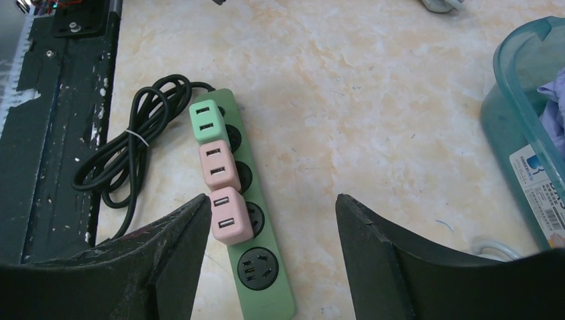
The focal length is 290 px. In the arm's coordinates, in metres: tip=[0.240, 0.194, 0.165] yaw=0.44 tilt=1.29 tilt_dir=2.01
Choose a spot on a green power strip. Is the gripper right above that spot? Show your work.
Green power strip: pixel (256, 258)
Spot straight below the gripper: (276, 240)
Error right in the image ≈ -0.018 m
Error up in the image ≈ -0.016 m
Image right, in the arm's axes = (cos(yaw), sin(yaw)) = (cos(0.44), sin(0.44)) = (0.905, 0.426)
Image up, in the arm's axes = (-sin(yaw), cos(yaw)) = (-0.426, 0.905)
Move = error right * image right + error up * image up = -0.018 * (0.905, 0.426) + (-0.016) * (-0.426, 0.905) = (-0.009, -0.022) m
Goal = tip + move = (0.240, 0.194) + (-0.009, -0.022) = (0.231, 0.172) m
Length of the move = sqrt((-0.009)^2 + (-0.022)^2) = 0.024 m
Lined up (within 0.02 m)? 0.024 >= 0.02, so no
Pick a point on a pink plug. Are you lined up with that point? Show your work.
Pink plug: pixel (216, 157)
Spot straight below the gripper: (276, 240)
Error right in the image ≈ -0.052 m
Error up in the image ≈ 0.062 m
Image right, in the arm's axes = (cos(yaw), sin(yaw)) = (cos(0.44), sin(0.44)) = (0.905, 0.426)
Image up, in the arm's axes = (-sin(yaw), cos(yaw)) = (-0.426, 0.905)
Move = error right * image right + error up * image up = -0.052 * (0.905, 0.426) + 0.062 * (-0.426, 0.905) = (-0.073, 0.034) m
Goal = tip + move = (0.240, 0.194) + (-0.073, 0.034) = (0.167, 0.228) m
Length of the move = sqrt((-0.073)^2 + 0.034^2) = 0.081 m
Lined up (within 0.02 m)? 0.081 >= 0.02, so no
